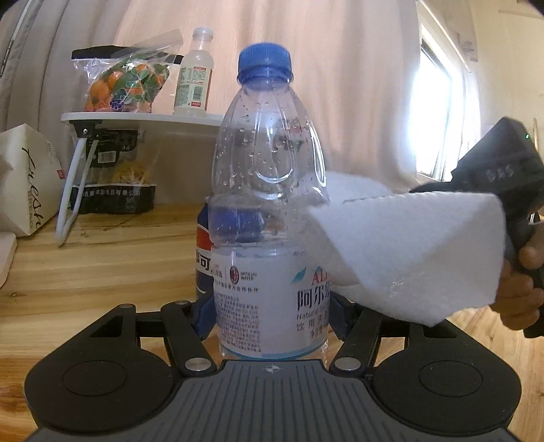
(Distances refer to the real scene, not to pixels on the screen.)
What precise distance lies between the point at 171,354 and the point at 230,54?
756mm

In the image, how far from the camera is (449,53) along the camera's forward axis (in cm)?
135.4

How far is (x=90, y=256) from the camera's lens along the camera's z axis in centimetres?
30.1

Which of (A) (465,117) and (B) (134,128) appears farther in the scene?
(A) (465,117)

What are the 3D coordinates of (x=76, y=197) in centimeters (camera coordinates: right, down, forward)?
(-46.0, -8.0, 46.4)

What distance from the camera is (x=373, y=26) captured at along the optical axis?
2.490 feet

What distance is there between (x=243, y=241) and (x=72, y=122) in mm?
340

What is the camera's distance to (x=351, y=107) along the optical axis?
82.6 centimetres

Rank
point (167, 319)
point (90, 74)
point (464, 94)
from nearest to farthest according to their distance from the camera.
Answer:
point (167, 319) < point (90, 74) < point (464, 94)

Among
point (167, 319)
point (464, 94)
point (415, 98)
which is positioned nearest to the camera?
point (167, 319)

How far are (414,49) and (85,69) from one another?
1.37 m

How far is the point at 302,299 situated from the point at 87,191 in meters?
0.58

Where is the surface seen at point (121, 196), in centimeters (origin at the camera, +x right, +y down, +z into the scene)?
(-34.5, -8.0, 50.6)

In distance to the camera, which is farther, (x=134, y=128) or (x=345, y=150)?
(x=345, y=150)

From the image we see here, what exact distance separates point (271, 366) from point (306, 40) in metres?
0.91

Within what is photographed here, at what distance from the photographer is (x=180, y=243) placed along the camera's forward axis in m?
0.41

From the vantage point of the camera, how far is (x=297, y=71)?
0.69 meters

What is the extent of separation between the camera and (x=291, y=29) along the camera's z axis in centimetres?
63.1

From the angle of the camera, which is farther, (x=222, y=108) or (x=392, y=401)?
(x=222, y=108)

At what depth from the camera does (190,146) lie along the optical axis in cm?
62.7

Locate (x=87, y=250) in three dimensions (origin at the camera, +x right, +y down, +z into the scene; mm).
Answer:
(-287, 30, 319)

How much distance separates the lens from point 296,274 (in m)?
0.10

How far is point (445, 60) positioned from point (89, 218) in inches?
100.18
